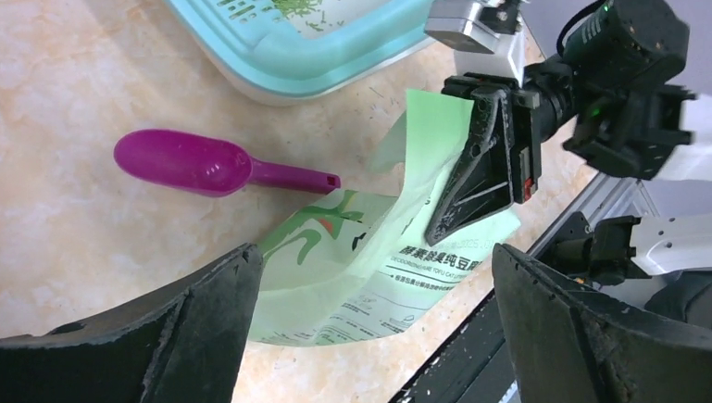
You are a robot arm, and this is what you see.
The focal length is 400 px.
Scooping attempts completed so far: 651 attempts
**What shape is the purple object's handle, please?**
Long, narrow and straight

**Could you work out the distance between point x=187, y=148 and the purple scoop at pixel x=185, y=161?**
13 mm

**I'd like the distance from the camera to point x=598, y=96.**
310 mm

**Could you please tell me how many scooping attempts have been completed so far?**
So far, 651 attempts have been completed.

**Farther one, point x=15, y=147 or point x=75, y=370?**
point x=15, y=147

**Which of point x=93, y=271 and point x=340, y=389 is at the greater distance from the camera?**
point x=340, y=389

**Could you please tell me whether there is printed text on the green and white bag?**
Yes, there is printed text on the bag.

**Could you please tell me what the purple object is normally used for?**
It is normally used for scooping up loose material, such as cat litter.

